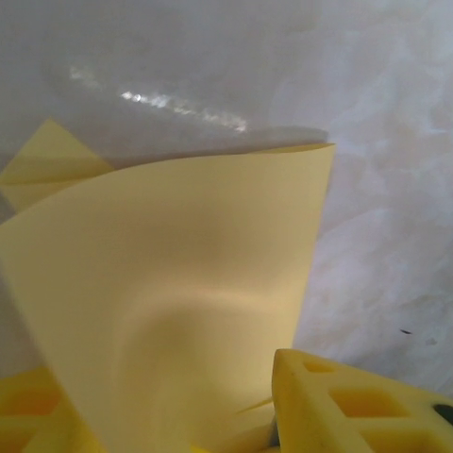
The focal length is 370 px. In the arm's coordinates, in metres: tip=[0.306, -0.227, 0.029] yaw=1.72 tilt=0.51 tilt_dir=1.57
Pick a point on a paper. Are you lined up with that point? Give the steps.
Paper: at (184, 264)
Where the gripper would land: (183, 342)
Offset right in the picture ≈ 0.002 m
Offset up in the picture ≈ 0.024 m
Picture right, in the arm's axes = (cos(yaw), sin(yaw)) = (cos(1.72), sin(1.72)) = (-0.149, 0.989)
Picture up, in the arm's axes = (-sin(yaw), cos(yaw)) = (-0.989, -0.149)
Move = offset right · picture right + offset up · picture up = 0.002 · (-0.149, 0.989) + 0.024 · (-0.989, -0.149) = (-0.024, -0.002) m
Target = tip + move = (0.306, -0.227) + (-0.024, -0.002) = (0.282, -0.229) m
Distance to move = √((-0.024)² + (-0.002)²) = 0.024 m
Lined up (within 0.02 m)? 0.024 ≥ 0.02, so no
